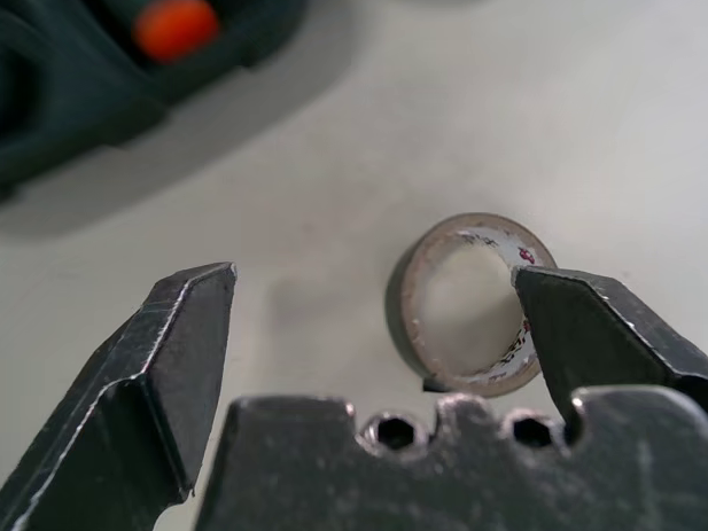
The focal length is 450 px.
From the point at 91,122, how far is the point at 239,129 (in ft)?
0.131

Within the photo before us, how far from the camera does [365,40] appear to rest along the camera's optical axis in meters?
0.144

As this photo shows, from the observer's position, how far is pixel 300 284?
0.129m

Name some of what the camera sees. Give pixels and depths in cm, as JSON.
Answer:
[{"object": "small tape roll", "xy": [471, 303], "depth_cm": 13.7}]

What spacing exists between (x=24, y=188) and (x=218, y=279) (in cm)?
7.5

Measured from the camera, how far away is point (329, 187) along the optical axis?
0.135 m

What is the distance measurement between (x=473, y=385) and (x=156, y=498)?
0.090 metres

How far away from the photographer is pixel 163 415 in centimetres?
6.1

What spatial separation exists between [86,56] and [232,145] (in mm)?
41

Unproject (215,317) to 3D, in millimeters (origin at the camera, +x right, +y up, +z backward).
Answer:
(-27, -10, -86)

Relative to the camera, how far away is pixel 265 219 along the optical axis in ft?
0.429

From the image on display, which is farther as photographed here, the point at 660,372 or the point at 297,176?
the point at 297,176

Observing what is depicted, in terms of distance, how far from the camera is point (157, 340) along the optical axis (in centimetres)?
6.3

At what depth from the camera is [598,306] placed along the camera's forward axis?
0.241ft

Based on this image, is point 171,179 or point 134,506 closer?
point 134,506

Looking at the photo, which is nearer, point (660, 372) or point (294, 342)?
point (660, 372)

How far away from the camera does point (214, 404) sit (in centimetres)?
8.3

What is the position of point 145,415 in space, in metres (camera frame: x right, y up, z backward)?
(-0.028, -0.020, -0.060)
